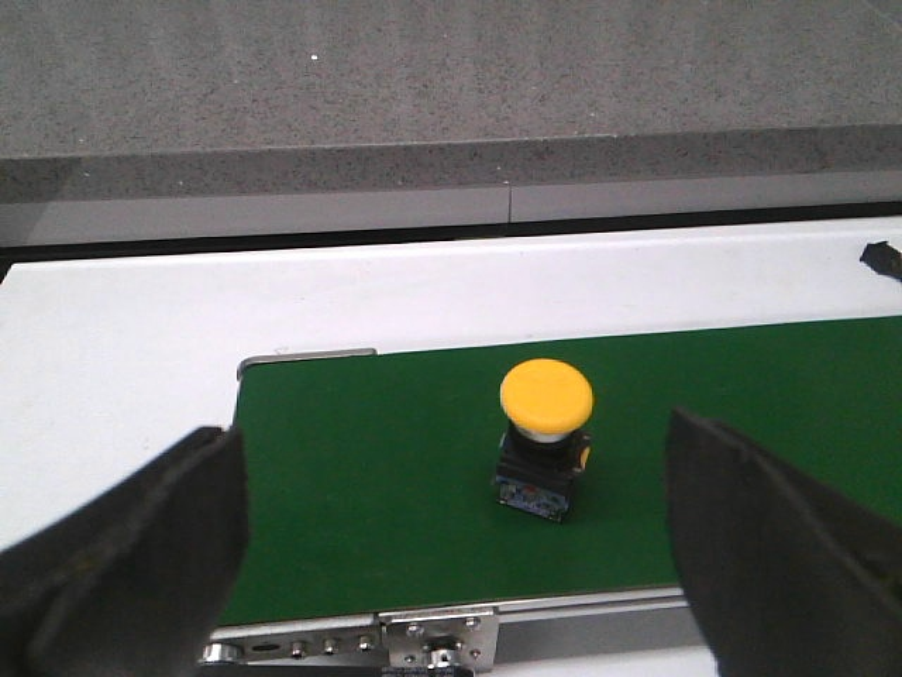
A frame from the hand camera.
Question: What's the grasp width for the yellow button? Measure in centimeters. Format: JSON
Answer: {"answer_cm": 3.8}

Question: Let me know the depth of the yellow button. Measure in centimeters. Format: JSON
Answer: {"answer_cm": 28.6}

Question: What's the camera's distance to the green conveyor belt? Measure in centimeters. Format: JSON
Answer: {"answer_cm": 32.8}

Question: how far the yellow button near (546, 395) from the green conveyor belt near (377, 515)
Measure in centimeters. Format: JSON
Answer: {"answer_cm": 10.5}

